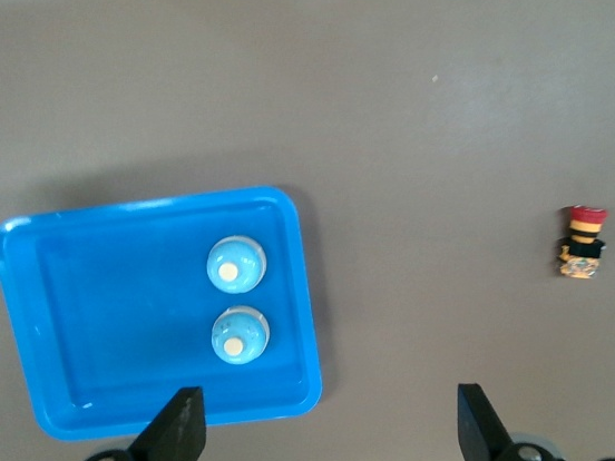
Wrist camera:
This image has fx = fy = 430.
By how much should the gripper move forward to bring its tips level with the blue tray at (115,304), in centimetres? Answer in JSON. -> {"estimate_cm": 33.3}
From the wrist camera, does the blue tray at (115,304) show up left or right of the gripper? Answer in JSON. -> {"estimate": "left"}
